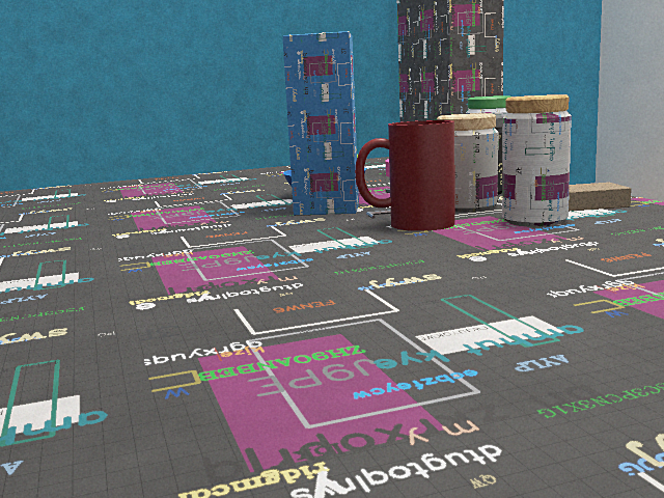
Q: Compute the norm of the vector from pixel (67,298) to the jar at (536,160). Round it.
A: Around 45 cm, point to point.
Q: Which one is closer to the lens, the jar at (536,160) or the box at (322,122), in this image?
A: That would be the jar.
Q: Can you tell if pixel (336,125) is more than 40 cm away from the camera?
A: yes
Q: How far away does the mug at (416,174) sit from the point where this was shot? Round it.
A: Roughly 72 cm from the viewpoint.
Q: What is the distance between the camera and pixel (478,481)? Round it.
A: Its depth is about 28 cm.
Q: What distance separates the box at (322,122) from the mug at (416,174)? Round it.
A: Around 16 cm, point to point.
Q: Pixel (624,196) or pixel (67,298), farther from camera?
A: That would be pixel (624,196).
